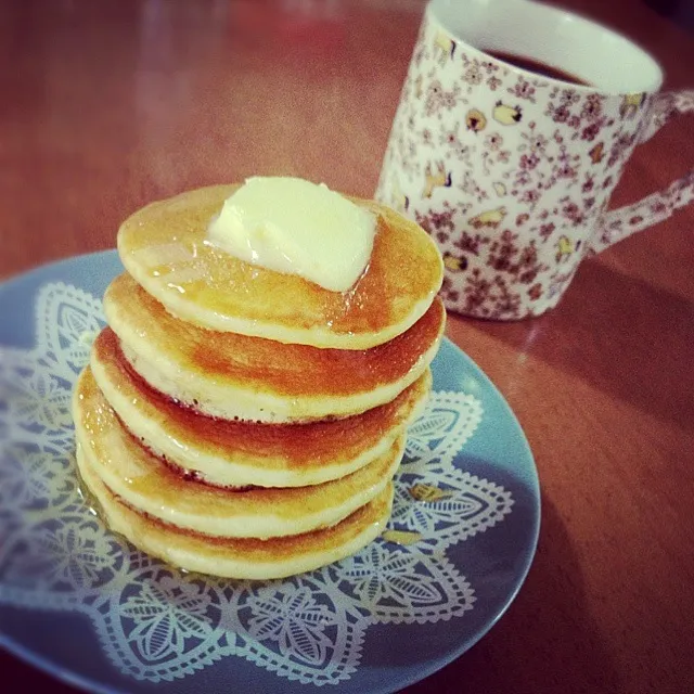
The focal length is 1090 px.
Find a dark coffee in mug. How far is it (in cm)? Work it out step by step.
Pixel: (537, 67)
Endpoints: (485, 50), (589, 84)
Span in pixels = √((589 − 485)² + (84 − 50)²) = 109 px
True span ≈ 4.2 cm
Depth = focal length × true span / span in pixels = 1090 × 4.2 / 109 = 42.0 cm
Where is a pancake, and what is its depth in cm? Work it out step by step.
Pixel: (246, 439)
Endpoints: (87, 397), (386, 449)
Span in pixels = √((386 − 87)² + (449 − 397)²) = 303 px
True span ≈ 8.5 cm
Depth = focal length × true span / span in pixels = 1090 × 8.5 / 303 = 30.6 cm
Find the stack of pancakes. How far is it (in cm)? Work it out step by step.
Pixel: (253, 395)
Endpoints: (110, 522), (428, 239)
Span in pixels = √((428 − 110)² + (522 − 239)²) = 426 px
True span ≈ 12.0 cm
Depth = focal length × true span / span in pixels = 1090 × 12.0 / 426 = 30.7 cm
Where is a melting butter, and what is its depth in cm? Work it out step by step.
Pixel: (296, 231)
Endpoints: (220, 211), (372, 248)
Span in pixels = √((372 − 220)² + (248 − 211)²) = 156 px
True span ≈ 4.3 cm
Depth = focal length × true span / span in pixels = 1090 × 4.3 / 156 = 30.0 cm
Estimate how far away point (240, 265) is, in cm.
29.8
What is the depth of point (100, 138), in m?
0.30
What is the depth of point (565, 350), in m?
0.44
